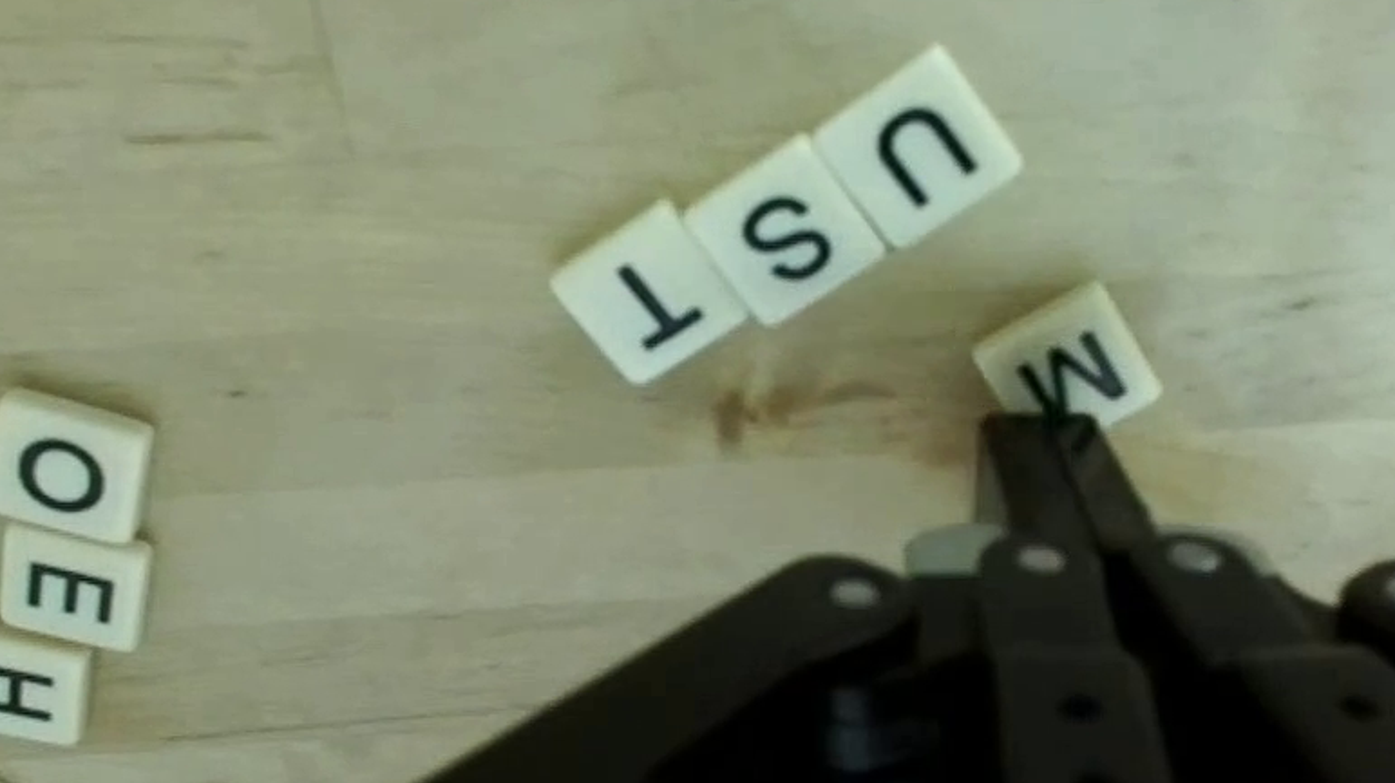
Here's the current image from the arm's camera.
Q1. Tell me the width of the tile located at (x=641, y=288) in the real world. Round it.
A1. Approximately 2 centimeters.

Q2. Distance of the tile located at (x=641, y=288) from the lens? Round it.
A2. Looks like 16 centimeters.

